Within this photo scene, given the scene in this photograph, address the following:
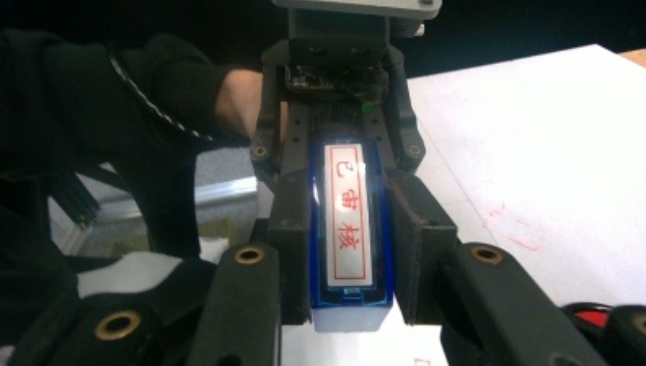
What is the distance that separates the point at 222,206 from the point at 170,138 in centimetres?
108.7

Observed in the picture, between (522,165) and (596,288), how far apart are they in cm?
13.5

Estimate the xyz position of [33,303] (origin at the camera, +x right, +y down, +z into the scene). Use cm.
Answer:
(-22.1, 9.1, 26.3)

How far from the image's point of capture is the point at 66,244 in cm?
138.4

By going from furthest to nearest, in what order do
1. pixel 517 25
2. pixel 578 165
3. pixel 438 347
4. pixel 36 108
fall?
pixel 517 25, pixel 578 165, pixel 36 108, pixel 438 347

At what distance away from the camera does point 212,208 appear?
4.415 feet

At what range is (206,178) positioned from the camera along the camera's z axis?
1.479 metres

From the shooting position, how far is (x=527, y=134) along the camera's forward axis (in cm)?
38.5

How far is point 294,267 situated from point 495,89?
468 millimetres

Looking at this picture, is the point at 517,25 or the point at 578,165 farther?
the point at 517,25

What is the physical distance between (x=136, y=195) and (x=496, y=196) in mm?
409

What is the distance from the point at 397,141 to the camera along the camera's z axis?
166 mm

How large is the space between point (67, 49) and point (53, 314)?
20.7cm

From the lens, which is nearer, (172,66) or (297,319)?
(297,319)

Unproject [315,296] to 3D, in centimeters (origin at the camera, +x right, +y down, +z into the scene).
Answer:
(-0.2, 2.7, 8.4)

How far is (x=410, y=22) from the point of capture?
0.150m

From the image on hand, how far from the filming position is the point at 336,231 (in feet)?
0.284

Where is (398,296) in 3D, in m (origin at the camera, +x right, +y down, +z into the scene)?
(0.018, 0.027, 0.086)

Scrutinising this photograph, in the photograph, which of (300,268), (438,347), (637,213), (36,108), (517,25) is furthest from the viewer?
(517,25)

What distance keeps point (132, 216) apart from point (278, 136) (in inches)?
59.22

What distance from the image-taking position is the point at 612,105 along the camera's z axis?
0.403 meters

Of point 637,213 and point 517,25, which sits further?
point 517,25

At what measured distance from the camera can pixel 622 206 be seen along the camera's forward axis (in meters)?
0.301
